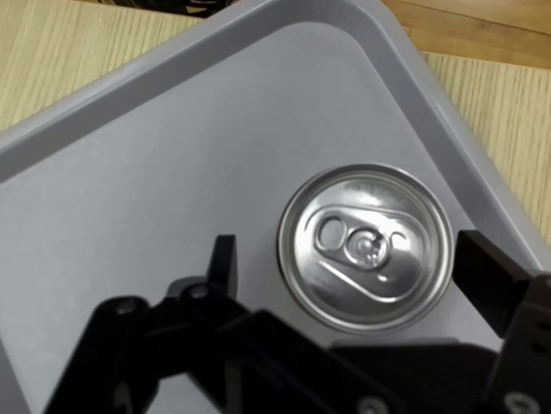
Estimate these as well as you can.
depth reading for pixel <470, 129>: 25 centimeters
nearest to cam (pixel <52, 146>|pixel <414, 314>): pixel <414, 314>
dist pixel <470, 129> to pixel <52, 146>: 25 centimeters
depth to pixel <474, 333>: 23 centimeters
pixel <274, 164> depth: 25 centimeters
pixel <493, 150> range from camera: 25 centimeters
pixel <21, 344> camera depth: 24 centimeters
